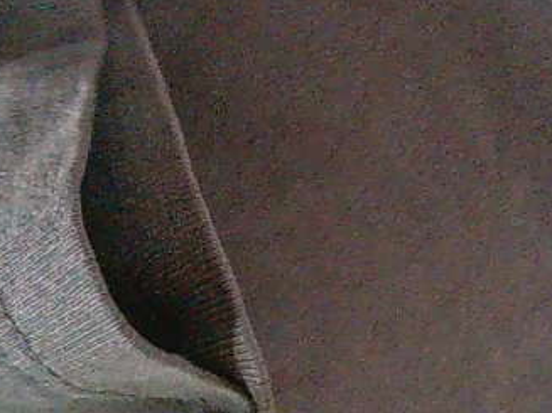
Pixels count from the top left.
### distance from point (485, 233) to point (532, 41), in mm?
41

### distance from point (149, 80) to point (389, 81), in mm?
48

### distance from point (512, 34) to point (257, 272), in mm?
68

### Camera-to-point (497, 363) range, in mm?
157

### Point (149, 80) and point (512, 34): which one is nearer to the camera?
point (149, 80)

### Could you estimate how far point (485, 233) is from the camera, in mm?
145

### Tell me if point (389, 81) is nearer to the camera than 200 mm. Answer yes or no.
Yes.

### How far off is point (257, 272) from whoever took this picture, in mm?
135

